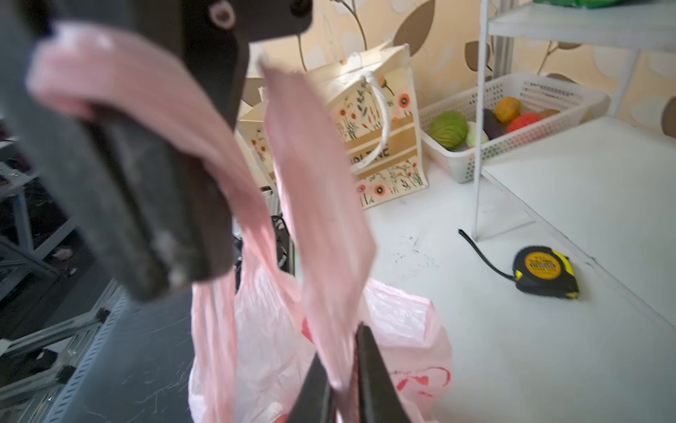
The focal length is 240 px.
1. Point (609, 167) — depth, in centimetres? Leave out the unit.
28.5
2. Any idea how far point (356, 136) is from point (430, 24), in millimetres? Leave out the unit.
388
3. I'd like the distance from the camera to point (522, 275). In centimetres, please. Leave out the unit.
35.7
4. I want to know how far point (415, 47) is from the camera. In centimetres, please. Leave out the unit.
65.5
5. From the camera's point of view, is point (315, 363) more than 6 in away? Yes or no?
no
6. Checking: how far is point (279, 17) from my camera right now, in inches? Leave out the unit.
3.3
